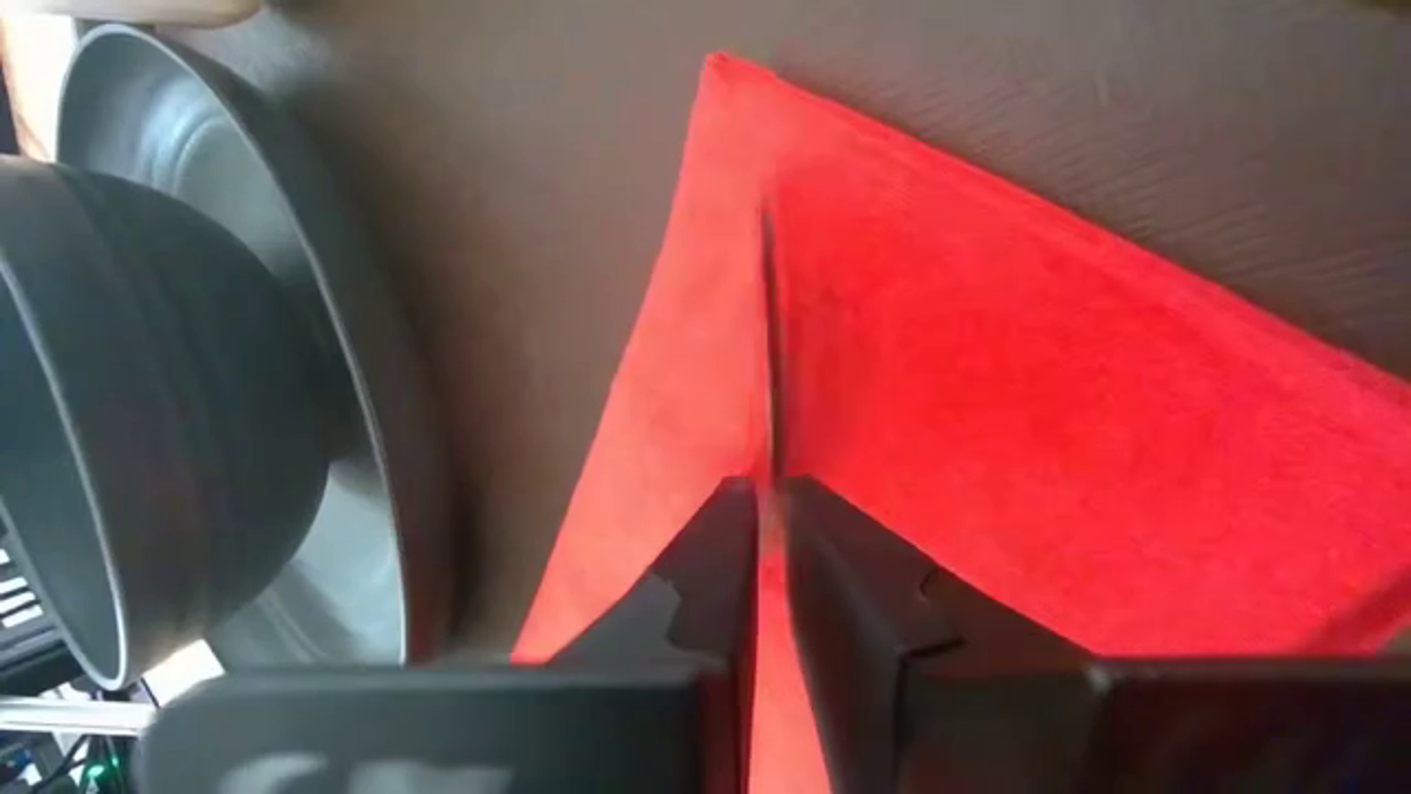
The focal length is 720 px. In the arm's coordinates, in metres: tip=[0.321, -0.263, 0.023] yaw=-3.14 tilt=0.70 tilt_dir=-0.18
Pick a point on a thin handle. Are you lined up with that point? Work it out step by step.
Thin handle: pixel (768, 351)
Spot straight below the gripper: (840, 482)
Error right in the image ~ -0.012 m
Error up in the image ~ 0.022 m
Image right, in the arm's axes = (cos(yaw), sin(yaw)) = (cos(-3.14), sin(-3.14)) = (-1.000, -0.002)
Image up, in the arm's axes = (-sin(yaw), cos(yaw)) = (0.002, -1.000)
Move = error right * image right + error up * image up = -0.012 * (-1.000, -0.002) + 0.022 * (0.002, -1.000) = (0.012, -0.022) m
Target = tip + move = (0.321, -0.263) + (0.012, -0.022) = (0.333, -0.285) m
Length of the move = sqrt(0.012**2 + (-0.022)**2) = 0.025 m
Lined up (within 0.02 m)? 0.025 >= 0.02, so no
